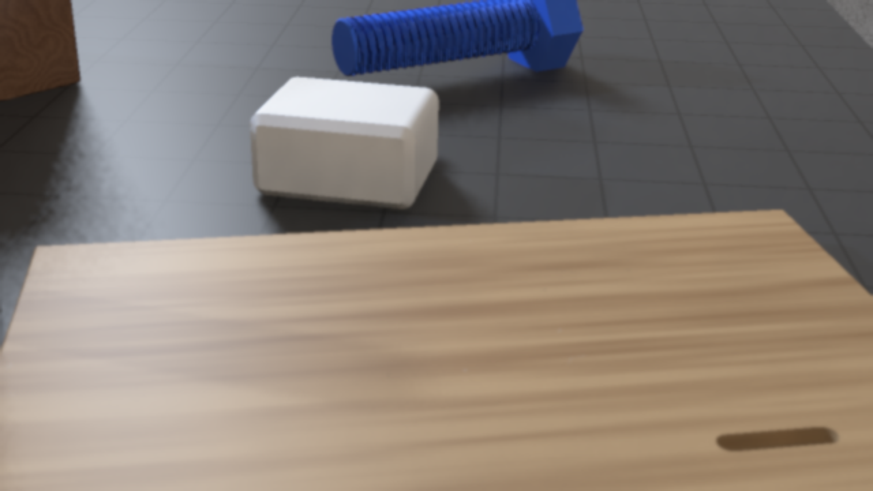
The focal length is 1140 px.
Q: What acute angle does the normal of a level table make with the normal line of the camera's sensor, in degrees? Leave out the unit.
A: 64
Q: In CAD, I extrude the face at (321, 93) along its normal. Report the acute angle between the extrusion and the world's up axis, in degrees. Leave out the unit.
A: 0
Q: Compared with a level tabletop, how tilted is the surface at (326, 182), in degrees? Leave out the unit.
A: 90
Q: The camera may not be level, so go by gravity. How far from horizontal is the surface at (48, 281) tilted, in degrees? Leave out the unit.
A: 0
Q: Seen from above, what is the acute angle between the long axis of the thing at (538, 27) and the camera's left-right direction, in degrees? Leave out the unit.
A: 30
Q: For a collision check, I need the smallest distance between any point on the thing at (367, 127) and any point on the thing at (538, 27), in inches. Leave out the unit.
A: 1.2
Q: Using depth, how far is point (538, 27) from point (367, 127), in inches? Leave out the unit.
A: 5.2
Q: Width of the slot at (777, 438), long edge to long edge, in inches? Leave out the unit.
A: 0.2
